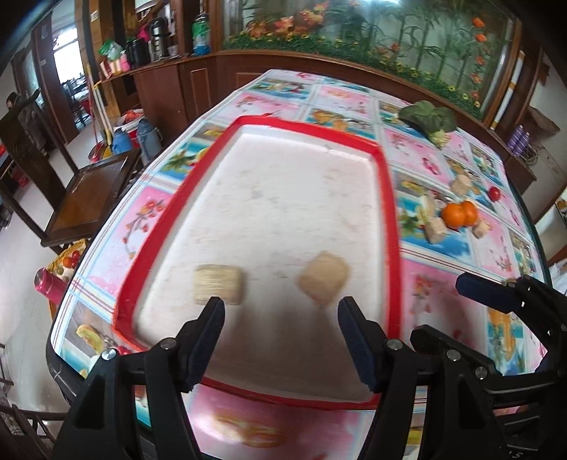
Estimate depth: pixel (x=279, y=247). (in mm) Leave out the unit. 186
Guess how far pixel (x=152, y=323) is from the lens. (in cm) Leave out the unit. 14.3
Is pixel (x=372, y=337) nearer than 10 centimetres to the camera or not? yes
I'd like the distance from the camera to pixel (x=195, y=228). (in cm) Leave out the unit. 19.2
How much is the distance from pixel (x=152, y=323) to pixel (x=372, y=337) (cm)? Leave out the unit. 15.6
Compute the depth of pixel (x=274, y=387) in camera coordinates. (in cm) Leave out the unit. 12.6
